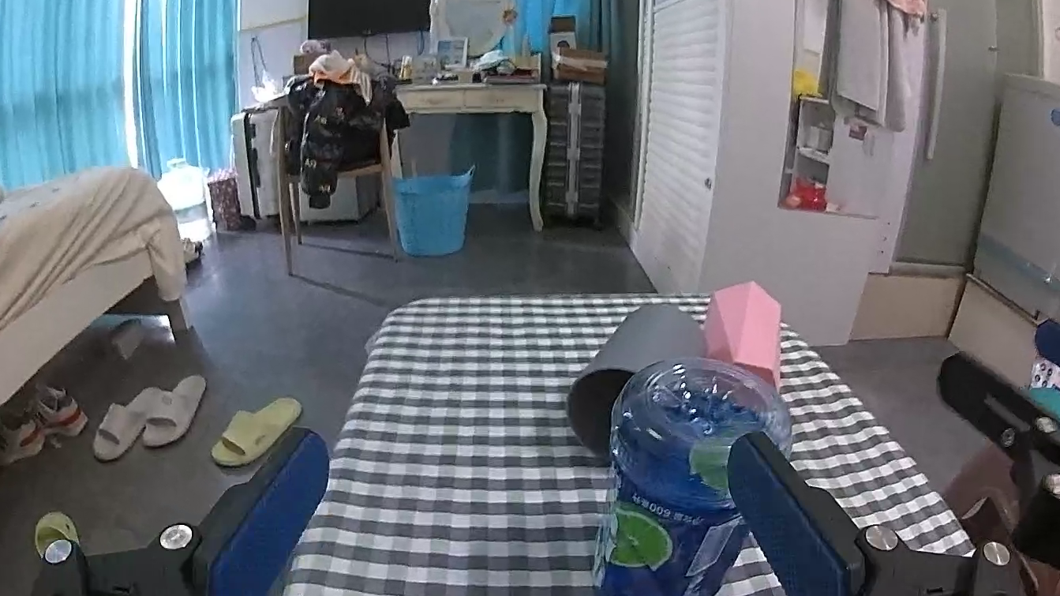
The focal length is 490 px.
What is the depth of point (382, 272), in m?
1.836
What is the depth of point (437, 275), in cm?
182.3
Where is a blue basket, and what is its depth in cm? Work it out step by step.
Location: (432, 206)
Edges: (396, 216), (468, 210)
Apparent size = √((468 - 396)² + (216 - 210)²) = 72 px
Real size ≈ 29.7 cm
Distance = focal length · real size / apparent size = 490 · 29.7 / 72 = 202.1 cm
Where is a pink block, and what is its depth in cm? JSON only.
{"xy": [743, 320], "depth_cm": 33.2}
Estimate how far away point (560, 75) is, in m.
2.114
